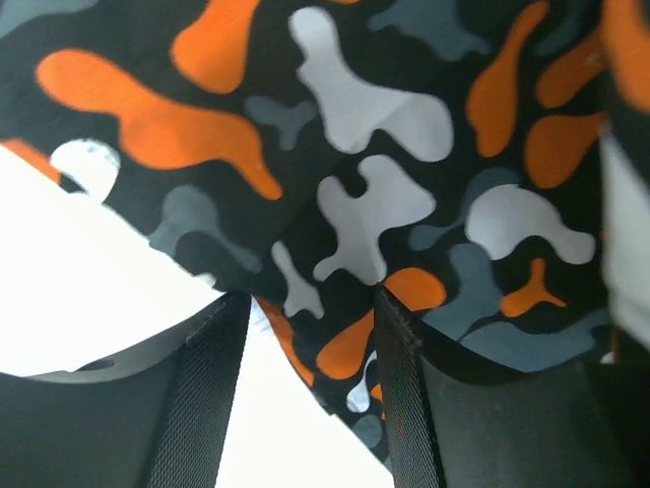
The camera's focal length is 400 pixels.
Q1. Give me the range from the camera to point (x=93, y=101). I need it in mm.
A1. Approximately 116 millimetres.

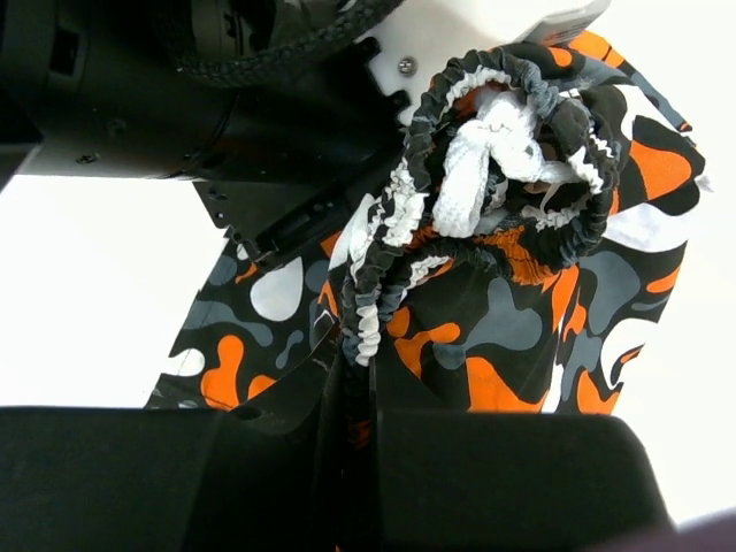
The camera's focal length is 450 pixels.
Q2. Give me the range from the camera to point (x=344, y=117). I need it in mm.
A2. Approximately 143 millimetres.

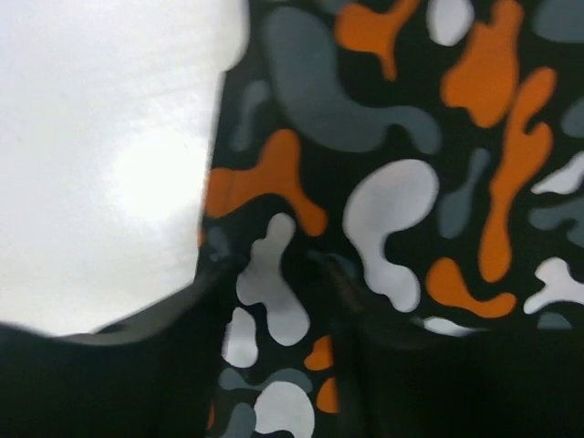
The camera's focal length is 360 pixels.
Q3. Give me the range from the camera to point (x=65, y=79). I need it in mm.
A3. Approximately 128 millimetres.

